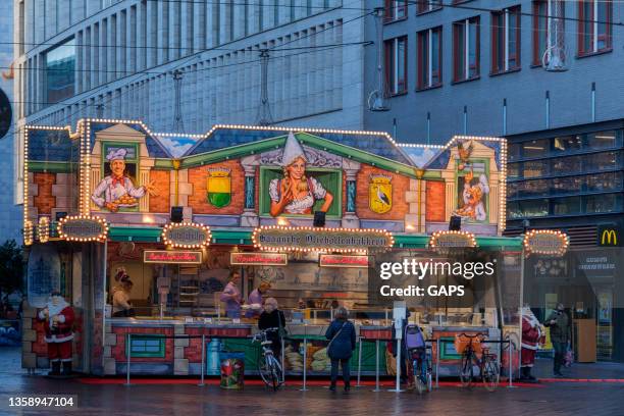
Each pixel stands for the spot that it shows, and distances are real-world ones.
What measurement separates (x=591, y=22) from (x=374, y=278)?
13643 mm

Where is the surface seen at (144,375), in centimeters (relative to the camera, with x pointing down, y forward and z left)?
(345, 3178, 345)

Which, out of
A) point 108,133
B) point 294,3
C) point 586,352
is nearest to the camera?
point 108,133

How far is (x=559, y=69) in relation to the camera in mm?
35156

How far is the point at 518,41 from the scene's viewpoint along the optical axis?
162 ft

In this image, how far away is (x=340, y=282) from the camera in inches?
1420

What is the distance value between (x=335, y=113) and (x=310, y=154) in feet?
91.1

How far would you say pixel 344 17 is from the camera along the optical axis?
5991 cm

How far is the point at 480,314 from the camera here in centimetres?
3362

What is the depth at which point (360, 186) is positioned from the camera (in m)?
33.2

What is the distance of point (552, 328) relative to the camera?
37500 mm

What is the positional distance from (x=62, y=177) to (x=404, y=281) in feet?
27.4

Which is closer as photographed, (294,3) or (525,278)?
(525,278)

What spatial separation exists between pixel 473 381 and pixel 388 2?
27.5 meters

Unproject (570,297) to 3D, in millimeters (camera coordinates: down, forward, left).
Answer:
(2727, 47281, -7902)

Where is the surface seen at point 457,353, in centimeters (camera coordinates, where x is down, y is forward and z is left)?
(308, 3278, -308)

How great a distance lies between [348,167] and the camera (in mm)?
33094

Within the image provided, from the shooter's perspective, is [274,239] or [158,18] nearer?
[274,239]

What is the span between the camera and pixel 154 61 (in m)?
74.9

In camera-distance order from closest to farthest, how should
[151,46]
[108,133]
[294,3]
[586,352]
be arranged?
[108,133], [586,352], [294,3], [151,46]

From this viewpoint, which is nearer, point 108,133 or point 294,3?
point 108,133

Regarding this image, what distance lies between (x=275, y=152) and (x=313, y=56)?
98.9 ft

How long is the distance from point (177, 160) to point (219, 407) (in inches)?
341
